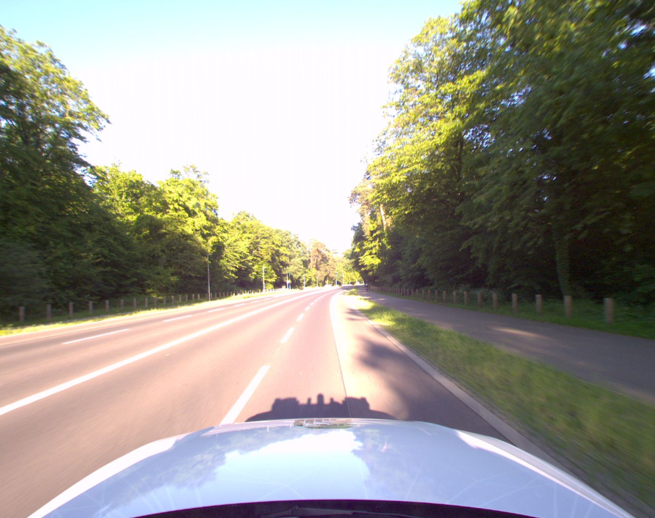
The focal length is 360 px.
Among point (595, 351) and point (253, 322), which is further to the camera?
point (253, 322)

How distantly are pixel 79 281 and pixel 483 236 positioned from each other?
82.9ft

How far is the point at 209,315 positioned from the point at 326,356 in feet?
41.7

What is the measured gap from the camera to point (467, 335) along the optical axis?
977 centimetres

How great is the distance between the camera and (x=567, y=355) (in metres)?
6.93

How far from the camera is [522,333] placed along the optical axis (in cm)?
989

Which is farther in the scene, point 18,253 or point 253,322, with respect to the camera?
point 18,253

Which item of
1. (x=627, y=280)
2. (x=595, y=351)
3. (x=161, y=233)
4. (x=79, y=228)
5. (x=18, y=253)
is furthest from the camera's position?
(x=161, y=233)

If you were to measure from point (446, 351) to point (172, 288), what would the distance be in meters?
33.6

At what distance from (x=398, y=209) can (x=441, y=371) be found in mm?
20987

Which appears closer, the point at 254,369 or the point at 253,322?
the point at 254,369

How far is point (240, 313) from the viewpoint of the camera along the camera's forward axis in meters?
19.8

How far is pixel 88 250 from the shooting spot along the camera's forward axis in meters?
24.5

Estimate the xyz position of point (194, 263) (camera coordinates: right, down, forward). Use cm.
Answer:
(-1424, 51, 3771)

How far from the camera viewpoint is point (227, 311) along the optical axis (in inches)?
845

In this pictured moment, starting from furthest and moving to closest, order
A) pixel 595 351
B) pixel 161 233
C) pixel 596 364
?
pixel 161 233, pixel 595 351, pixel 596 364

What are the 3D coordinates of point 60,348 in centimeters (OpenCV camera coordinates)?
(-701, 232, 899)

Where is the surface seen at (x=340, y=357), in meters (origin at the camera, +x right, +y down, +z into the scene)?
(0.26, 2.05, 7.35)

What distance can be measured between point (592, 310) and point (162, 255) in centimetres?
3561

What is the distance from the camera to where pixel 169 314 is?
19.5 m

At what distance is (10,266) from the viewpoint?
52.4 ft

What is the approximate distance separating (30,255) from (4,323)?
3.78 m

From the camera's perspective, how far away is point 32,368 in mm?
6595
